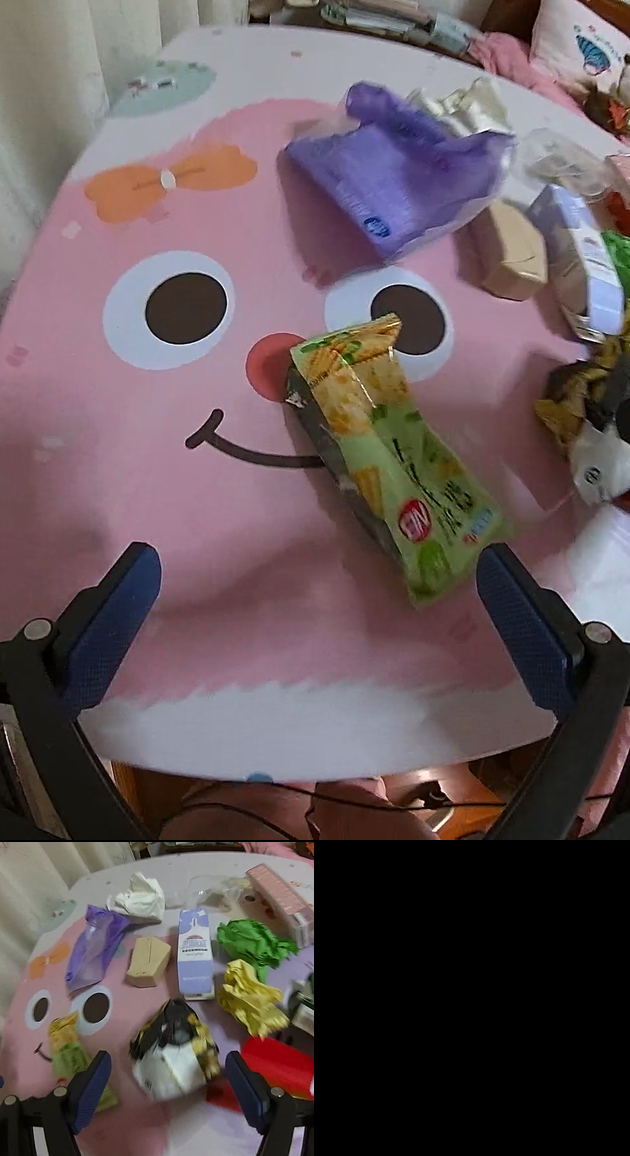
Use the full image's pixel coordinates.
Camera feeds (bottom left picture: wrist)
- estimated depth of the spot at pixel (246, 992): 0.151 meters.
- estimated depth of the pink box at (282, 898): 0.172 meters.
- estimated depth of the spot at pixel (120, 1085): 0.183 meters.
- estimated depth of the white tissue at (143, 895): 0.227 meters.
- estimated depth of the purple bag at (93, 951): 0.201 meters.
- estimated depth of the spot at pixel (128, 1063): 0.191 meters.
